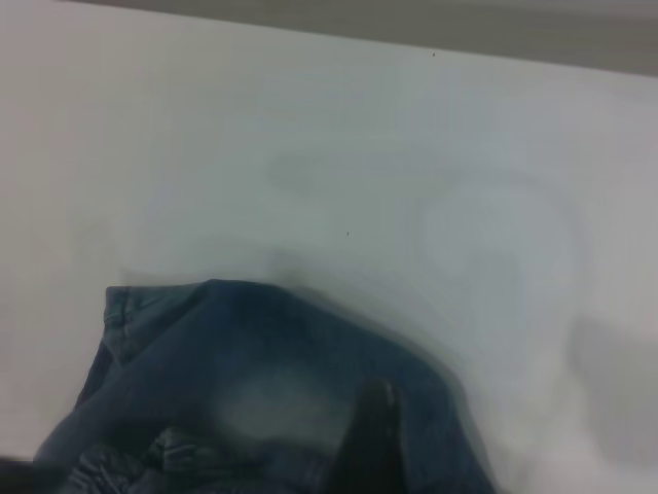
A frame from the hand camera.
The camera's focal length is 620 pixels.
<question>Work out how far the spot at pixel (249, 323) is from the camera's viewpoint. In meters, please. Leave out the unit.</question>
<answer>0.357</answer>
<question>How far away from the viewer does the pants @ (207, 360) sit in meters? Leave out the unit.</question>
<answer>0.358</answer>
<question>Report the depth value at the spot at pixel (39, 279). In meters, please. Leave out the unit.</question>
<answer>0.463</answer>
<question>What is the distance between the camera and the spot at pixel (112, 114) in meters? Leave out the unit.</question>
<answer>0.460</answer>
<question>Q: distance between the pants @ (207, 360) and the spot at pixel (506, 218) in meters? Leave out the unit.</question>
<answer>0.182</answer>
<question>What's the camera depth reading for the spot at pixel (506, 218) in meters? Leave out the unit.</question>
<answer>0.324</answer>
